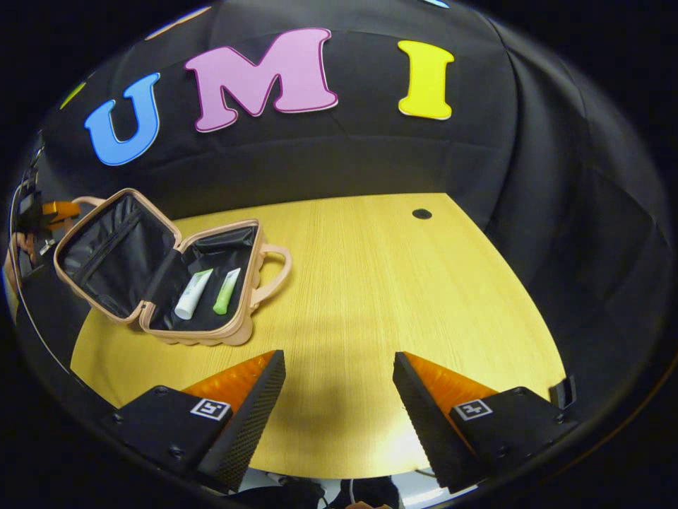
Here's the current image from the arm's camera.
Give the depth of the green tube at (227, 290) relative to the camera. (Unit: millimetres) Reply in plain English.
The green tube at (227, 290) appears at a camera distance of 412 millimeters.
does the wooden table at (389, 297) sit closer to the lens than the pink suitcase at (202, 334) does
no
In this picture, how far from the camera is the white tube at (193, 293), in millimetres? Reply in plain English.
The white tube at (193, 293) lies at roughly 401 millimeters from the camera.
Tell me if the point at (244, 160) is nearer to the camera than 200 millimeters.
no
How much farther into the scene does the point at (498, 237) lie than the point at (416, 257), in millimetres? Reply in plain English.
From the viewpoint, the point at (498, 237) is farther than the point at (416, 257) by approximately 258 millimeters.
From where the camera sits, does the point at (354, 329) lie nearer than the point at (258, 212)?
yes
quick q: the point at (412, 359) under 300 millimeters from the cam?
yes
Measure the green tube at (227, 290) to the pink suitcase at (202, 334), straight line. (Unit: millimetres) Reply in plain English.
As the crow flies, the green tube at (227, 290) to the pink suitcase at (202, 334) is 141 millimeters.
